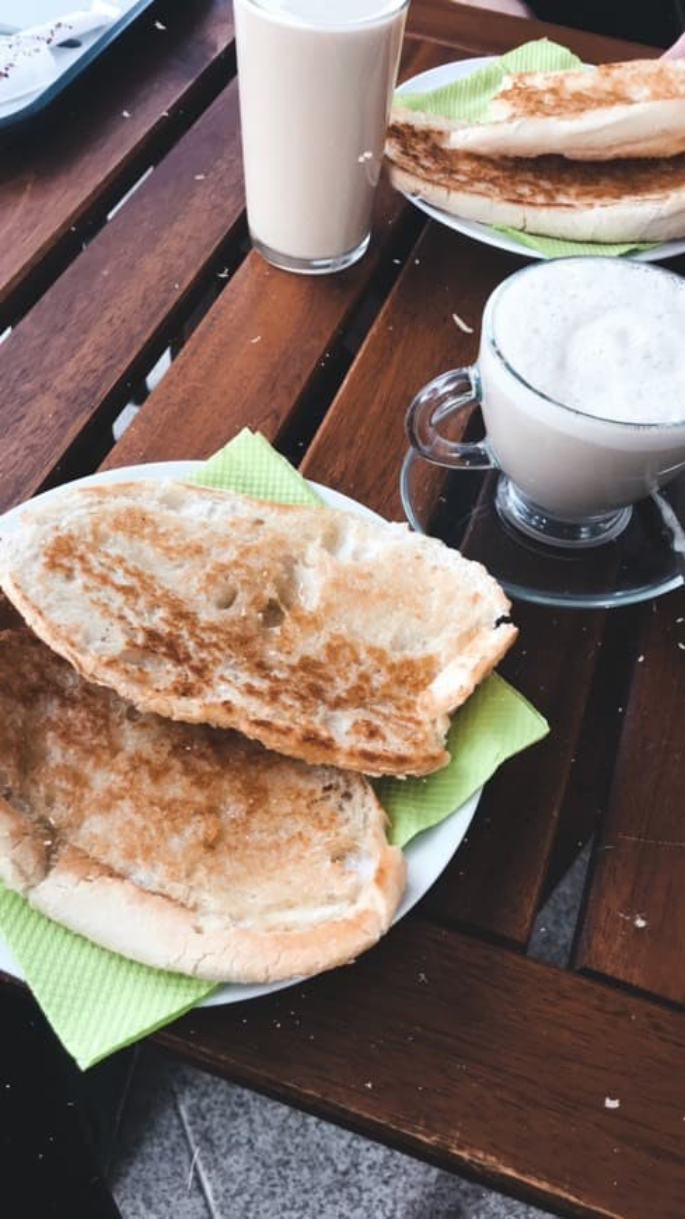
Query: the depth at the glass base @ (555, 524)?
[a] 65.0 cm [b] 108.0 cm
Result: [a]
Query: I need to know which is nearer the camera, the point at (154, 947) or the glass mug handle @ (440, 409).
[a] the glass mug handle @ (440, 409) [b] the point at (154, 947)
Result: [b]
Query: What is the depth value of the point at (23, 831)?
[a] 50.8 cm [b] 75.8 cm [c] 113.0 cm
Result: [a]
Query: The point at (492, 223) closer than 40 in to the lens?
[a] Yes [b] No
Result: [a]
